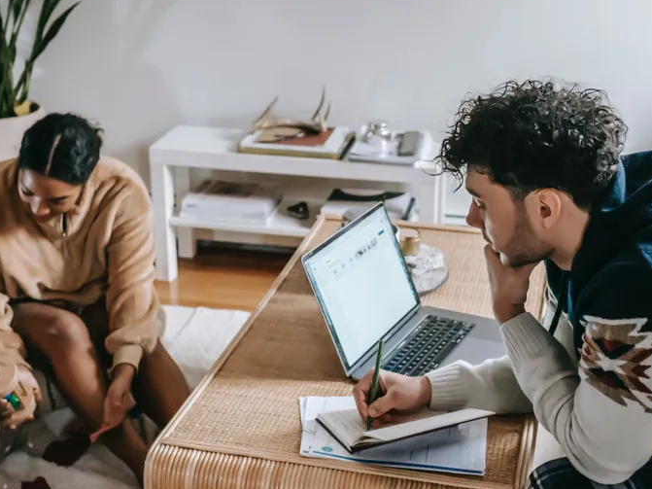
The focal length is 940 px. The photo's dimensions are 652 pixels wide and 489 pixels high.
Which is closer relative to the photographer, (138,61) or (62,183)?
(62,183)

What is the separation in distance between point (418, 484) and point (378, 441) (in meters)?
0.09

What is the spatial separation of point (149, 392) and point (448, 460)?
965 millimetres

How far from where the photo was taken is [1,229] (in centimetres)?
205

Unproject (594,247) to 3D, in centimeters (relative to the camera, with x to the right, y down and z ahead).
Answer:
(35, 0, 122)

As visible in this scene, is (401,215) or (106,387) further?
(401,215)

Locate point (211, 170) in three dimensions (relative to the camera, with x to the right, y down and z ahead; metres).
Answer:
(-0.41, -0.26, 3.37)

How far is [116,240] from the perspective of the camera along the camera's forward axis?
7.02ft

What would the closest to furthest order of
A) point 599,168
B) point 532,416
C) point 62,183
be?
point 599,168 → point 532,416 → point 62,183

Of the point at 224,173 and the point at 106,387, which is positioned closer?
the point at 106,387

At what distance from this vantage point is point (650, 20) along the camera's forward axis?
2899 mm

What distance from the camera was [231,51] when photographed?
3200 millimetres

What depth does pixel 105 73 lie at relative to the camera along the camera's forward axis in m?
3.32

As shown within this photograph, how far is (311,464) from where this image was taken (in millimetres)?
1411

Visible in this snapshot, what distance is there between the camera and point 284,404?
1573mm

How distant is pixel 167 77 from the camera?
3278 mm

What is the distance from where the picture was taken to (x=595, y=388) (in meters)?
1.21

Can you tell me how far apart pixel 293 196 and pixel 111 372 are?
53.6 inches

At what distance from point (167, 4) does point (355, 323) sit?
1.85 metres

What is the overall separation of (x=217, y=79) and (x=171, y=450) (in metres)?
2.00

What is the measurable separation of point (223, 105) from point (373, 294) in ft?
5.45

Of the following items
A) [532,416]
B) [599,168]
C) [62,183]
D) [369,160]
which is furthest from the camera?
[369,160]

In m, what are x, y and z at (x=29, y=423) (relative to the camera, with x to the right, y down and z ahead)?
(-0.69, 0.42, 2.22)
